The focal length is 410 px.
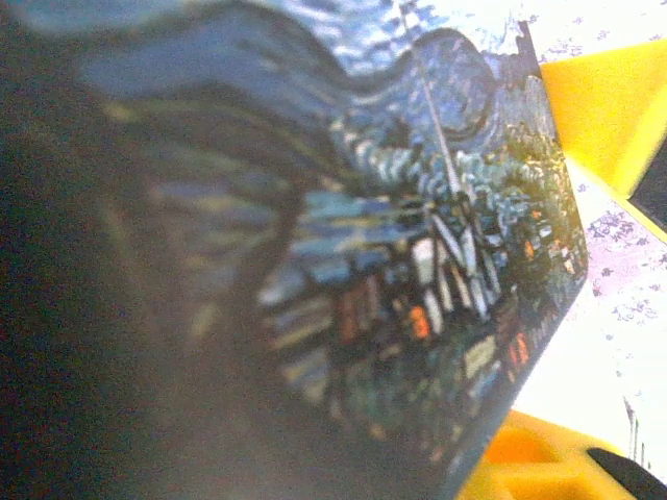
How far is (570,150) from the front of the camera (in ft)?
0.332

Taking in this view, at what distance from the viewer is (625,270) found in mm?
526

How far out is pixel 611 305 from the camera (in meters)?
0.543

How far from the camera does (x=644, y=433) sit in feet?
1.793

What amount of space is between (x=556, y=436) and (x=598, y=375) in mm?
447

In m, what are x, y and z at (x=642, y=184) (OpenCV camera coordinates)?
(0.068, -0.015, 0.090)

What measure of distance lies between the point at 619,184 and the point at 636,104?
0.017 meters

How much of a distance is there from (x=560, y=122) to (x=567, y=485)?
0.083 meters

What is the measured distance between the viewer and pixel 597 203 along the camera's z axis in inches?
20.97

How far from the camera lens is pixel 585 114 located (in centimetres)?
9.7

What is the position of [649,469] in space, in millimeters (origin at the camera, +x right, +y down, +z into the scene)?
(424, 298, 552)

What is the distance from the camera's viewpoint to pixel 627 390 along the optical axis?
0.549 m

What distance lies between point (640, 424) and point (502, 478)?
65.8 centimetres

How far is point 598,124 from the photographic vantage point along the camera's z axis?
0.094 metres

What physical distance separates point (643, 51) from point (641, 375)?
599mm

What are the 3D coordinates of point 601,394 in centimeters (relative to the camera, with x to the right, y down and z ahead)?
(27.3, 14.9, 41.9)

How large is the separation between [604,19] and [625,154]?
0.546 m

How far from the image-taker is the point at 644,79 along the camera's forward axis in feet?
0.283
